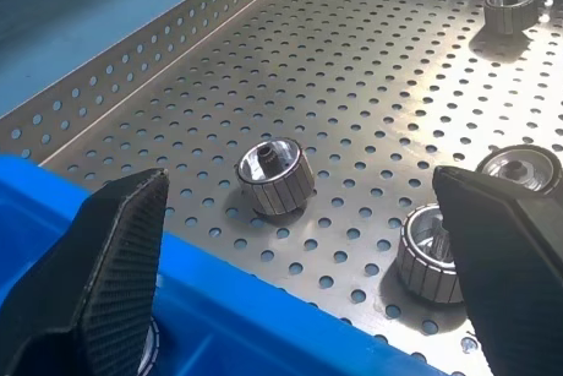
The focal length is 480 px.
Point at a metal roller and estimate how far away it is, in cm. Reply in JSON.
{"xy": [274, 170], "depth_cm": 23.5}
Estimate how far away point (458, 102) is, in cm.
29.7
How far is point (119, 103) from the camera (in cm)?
33.1
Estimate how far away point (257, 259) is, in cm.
22.1
